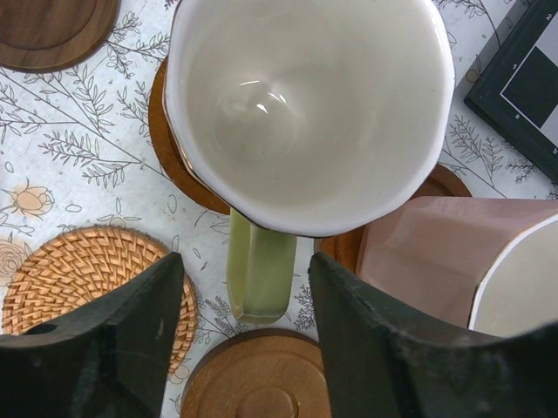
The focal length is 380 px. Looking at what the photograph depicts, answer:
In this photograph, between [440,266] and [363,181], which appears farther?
[440,266]

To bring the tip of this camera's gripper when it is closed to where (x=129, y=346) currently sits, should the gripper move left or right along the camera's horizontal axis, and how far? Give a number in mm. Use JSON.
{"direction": "left", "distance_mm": 20}

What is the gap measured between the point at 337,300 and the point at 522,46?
22.2 centimetres

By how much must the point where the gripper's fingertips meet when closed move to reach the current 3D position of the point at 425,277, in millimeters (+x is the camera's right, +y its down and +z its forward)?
(71, 7, 4)

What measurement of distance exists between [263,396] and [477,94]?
226 mm

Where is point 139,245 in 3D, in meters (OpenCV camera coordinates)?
(-0.080, 0.021, 0.210)

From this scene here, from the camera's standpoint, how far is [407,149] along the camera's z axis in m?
0.116

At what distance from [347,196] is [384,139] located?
0.075 ft

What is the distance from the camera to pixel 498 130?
0.247 metres

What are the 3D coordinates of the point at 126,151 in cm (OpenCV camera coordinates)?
(-8.6, -3.2, 20.7)

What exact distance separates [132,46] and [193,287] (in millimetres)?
142

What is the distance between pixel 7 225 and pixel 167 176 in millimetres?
92

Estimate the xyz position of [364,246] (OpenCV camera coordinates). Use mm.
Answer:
(48, 21, 221)

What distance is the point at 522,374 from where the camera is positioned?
0.041m

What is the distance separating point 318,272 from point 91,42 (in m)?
0.168

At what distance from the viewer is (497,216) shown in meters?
0.143

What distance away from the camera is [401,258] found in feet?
0.576

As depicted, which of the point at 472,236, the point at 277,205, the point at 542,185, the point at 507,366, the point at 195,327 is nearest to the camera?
the point at 507,366

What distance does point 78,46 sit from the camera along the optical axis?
189 mm

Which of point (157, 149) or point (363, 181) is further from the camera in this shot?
point (157, 149)

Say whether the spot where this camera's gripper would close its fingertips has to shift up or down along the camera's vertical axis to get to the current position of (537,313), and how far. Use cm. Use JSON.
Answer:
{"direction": "down", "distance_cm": 2.9}

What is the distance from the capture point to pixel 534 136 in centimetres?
24.4

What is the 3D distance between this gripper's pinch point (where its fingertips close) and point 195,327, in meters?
0.100

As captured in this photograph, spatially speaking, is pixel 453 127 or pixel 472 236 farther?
pixel 453 127

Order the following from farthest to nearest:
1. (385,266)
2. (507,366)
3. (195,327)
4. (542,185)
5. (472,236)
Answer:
(542,185) → (195,327) → (385,266) → (472,236) → (507,366)

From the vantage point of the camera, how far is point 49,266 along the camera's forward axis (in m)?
0.199

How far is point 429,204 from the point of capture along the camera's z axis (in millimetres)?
189
